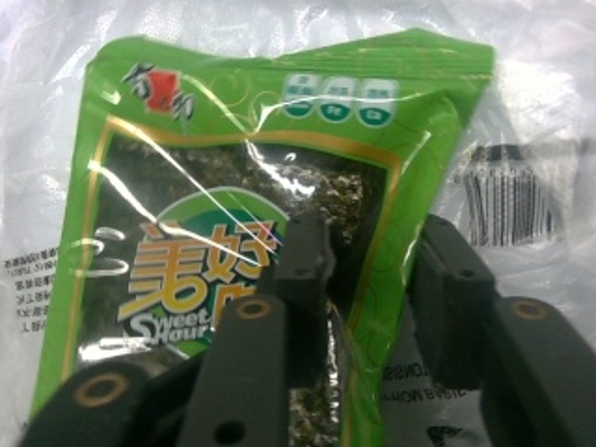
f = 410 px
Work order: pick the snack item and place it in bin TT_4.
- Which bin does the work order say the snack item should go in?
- The snack item should go in bin TT_4.
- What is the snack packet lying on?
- The snack packet is lying on a clear, crinkled plastic wrapper.
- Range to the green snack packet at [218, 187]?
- ~11.0 centimetres
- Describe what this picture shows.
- A dark robot gripper is positioned over a shiny green packet of seaweed snack resting on crinkled, printed plastic.
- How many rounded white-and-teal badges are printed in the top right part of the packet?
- There are three badges.
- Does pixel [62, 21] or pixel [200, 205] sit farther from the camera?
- Pixel [62, 21]
